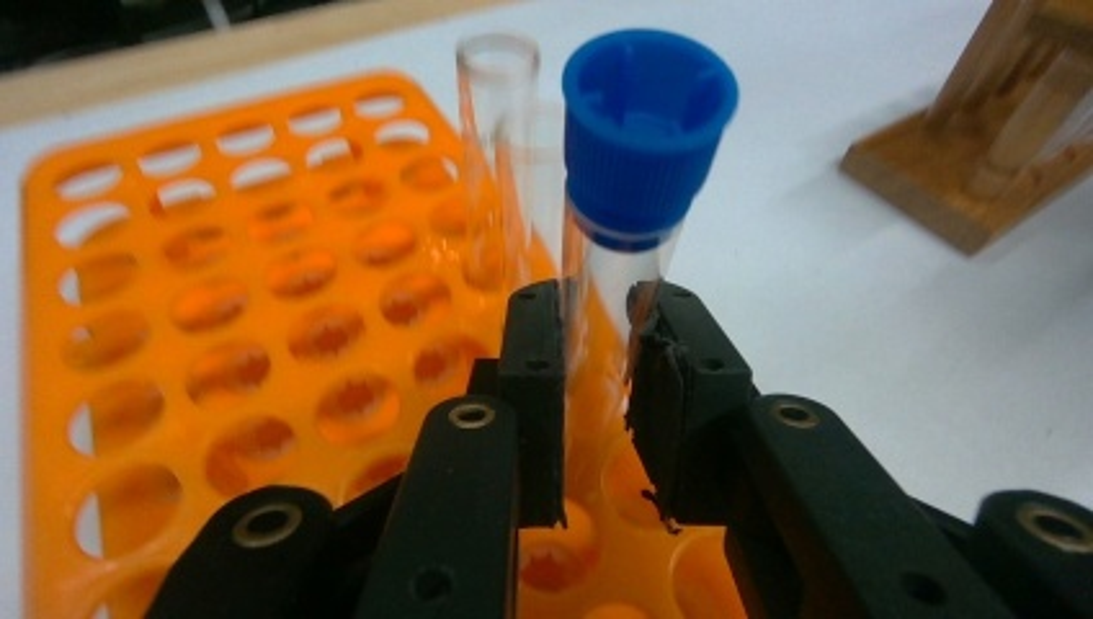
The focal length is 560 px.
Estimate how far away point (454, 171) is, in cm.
17.5
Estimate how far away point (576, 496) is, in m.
0.097
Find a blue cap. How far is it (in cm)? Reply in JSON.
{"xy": [650, 91], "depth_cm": 5.5}
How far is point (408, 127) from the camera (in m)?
0.191
